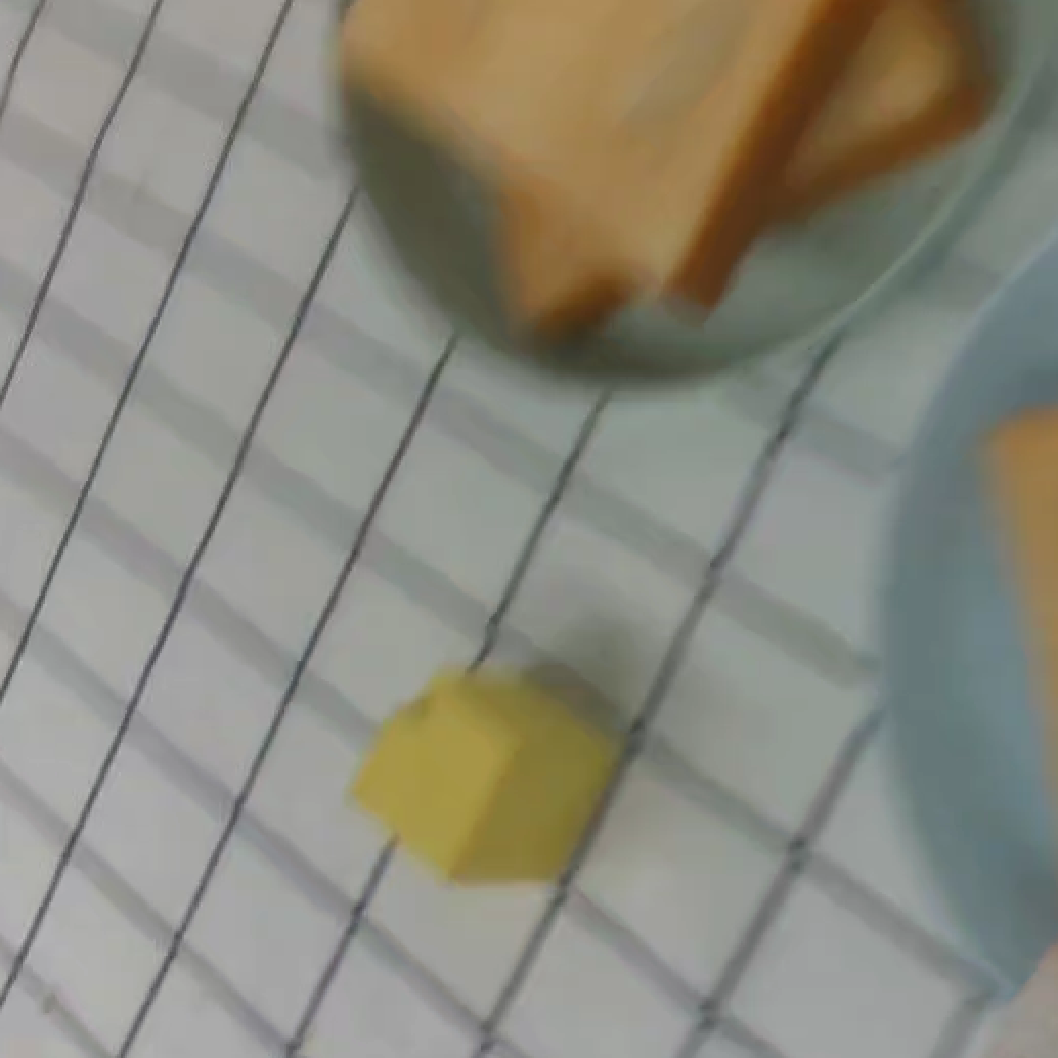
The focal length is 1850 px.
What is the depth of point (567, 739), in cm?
39.9
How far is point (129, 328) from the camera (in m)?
0.516
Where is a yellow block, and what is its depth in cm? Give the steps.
Position in the image: (483, 770)
Opposite edges: (397, 713), (576, 843)
Span in pixels = sqrt((576 - 397)^2 + (843 - 713)^2) = 221 px
Actual span: about 4.8 cm
Depth = focal length * actual span / span in pixels = 1850 * 4.8 / 221 = 40.2 cm
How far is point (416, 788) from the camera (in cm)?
39.3
